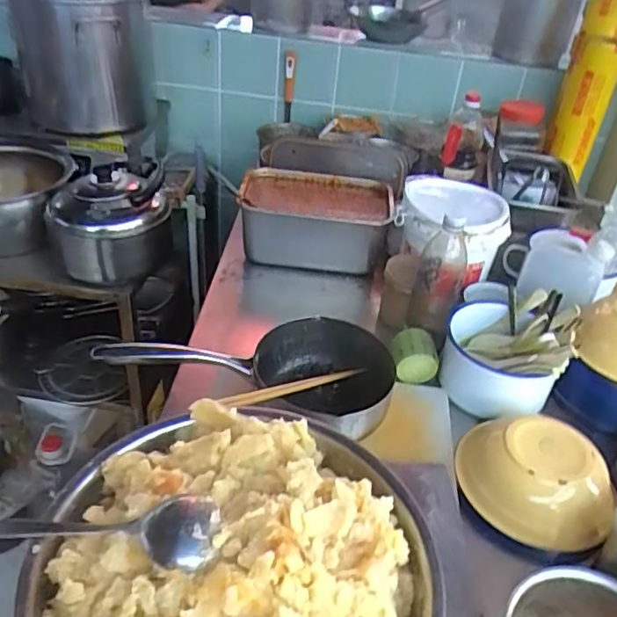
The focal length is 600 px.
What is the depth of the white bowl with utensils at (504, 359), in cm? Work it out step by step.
Endpoints: (441, 354), (573, 354)
True size ≈ 19.0 cm
Size in pixels = 573 − 441 = 132 px
Depth = focal length × true size ÷ size in pixels = 600 × 19.0 ÷ 132 = 86.4 cm
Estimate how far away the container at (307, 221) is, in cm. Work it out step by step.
Endpoints: (237, 198), (394, 215)
True size ≈ 27.6 cm
Size in pixels = √((394 − 237)² + (215 − 198)²) = 158 px
Depth = focal length × true size ÷ size in pixels = 600 × 27.6 ÷ 158 = 104.8 cm
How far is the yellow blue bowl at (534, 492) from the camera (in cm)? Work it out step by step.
Endpoints: (458, 483), (612, 483)
True size ≈ 18.6 cm
Size in pixels = 612 − 458 = 154 px
Depth = focal length × true size ÷ size in pixels = 600 × 18.6 ÷ 154 = 72.5 cm
